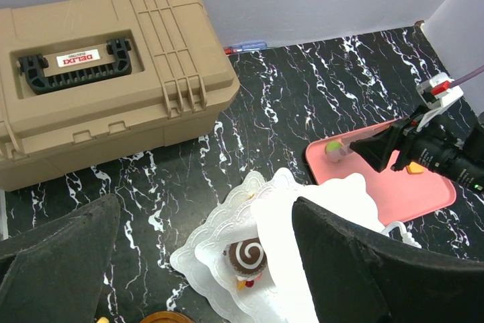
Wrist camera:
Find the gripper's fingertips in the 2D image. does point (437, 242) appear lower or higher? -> Point (437, 242) is lower in the 2D image.
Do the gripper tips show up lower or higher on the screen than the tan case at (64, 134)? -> The gripper tips are lower in the frame.
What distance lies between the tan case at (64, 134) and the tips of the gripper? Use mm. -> Around 316 mm, I'd say.
